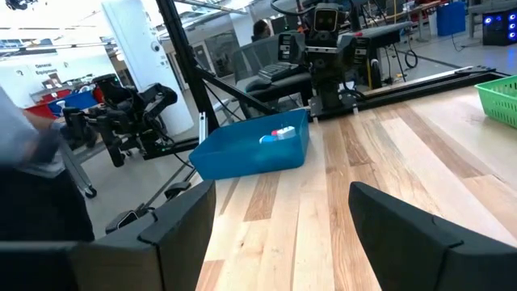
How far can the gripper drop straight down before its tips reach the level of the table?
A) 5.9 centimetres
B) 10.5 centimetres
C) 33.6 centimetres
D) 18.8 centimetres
D

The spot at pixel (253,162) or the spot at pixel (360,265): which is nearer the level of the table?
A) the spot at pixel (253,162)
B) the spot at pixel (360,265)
B

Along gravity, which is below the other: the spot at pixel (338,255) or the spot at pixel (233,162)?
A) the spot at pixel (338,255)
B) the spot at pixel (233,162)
A

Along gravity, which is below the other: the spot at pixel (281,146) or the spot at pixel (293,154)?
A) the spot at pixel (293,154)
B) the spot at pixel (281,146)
A

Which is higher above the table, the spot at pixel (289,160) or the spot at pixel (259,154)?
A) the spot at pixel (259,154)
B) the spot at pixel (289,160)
A

